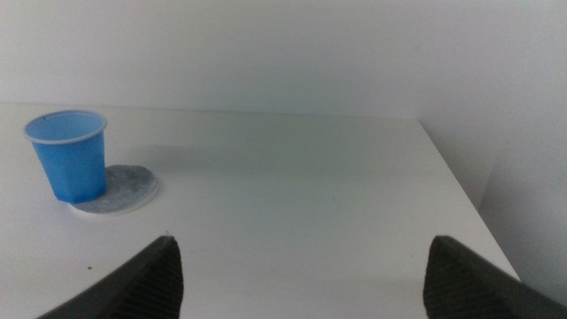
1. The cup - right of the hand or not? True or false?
False.
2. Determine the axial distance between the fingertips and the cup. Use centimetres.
Approximately 28.2 centimeters.
